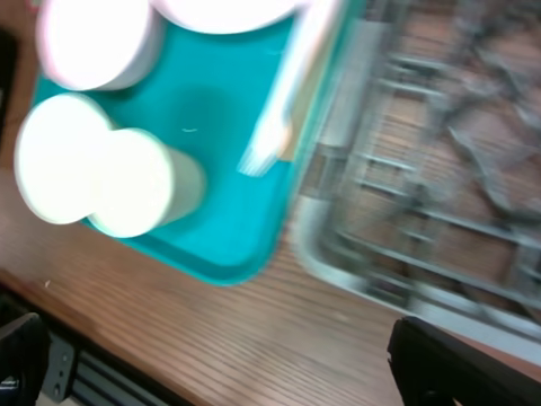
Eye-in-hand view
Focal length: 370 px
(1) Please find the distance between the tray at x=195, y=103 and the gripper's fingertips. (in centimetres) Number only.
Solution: 26.9
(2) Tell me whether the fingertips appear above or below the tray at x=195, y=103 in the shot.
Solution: below
